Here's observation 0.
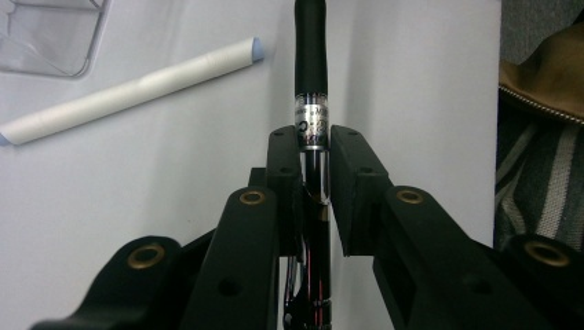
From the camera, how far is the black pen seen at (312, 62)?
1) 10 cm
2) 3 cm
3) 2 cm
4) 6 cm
1) 10 cm

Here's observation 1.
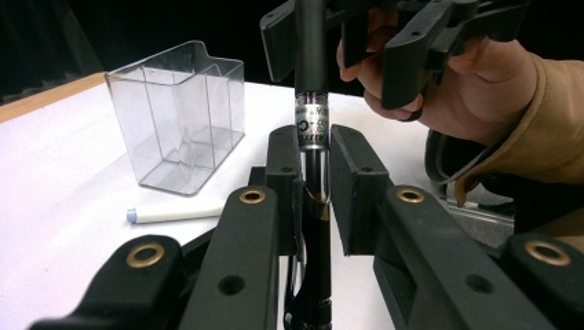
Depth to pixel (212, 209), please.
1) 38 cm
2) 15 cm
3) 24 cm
3) 24 cm

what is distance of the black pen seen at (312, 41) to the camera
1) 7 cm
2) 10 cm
2) 10 cm

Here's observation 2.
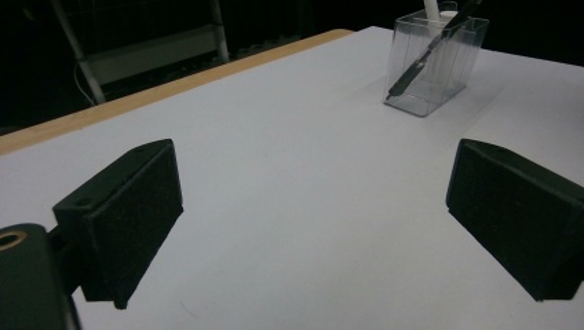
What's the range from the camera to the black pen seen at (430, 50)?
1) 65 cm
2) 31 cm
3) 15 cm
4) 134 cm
2) 31 cm

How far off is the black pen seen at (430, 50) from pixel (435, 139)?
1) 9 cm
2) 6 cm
1) 9 cm

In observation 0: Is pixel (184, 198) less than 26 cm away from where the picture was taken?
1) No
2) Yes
2) Yes

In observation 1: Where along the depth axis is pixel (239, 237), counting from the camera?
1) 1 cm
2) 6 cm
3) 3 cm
2) 6 cm

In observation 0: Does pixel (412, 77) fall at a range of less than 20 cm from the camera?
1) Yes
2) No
1) Yes

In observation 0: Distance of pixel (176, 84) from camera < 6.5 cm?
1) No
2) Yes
1) No

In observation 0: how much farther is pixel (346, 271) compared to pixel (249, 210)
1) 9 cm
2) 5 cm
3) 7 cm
3) 7 cm

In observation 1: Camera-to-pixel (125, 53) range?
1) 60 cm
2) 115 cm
2) 115 cm

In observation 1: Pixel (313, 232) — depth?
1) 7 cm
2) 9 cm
2) 9 cm

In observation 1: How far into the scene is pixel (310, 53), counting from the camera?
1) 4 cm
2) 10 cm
2) 10 cm

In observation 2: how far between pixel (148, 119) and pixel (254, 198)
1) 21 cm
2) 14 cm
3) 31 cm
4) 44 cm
1) 21 cm

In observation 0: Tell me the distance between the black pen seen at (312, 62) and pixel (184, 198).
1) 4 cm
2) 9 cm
2) 9 cm

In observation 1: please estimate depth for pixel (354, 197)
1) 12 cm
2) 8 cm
2) 8 cm

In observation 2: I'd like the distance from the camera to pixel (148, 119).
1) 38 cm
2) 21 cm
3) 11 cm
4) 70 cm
1) 38 cm

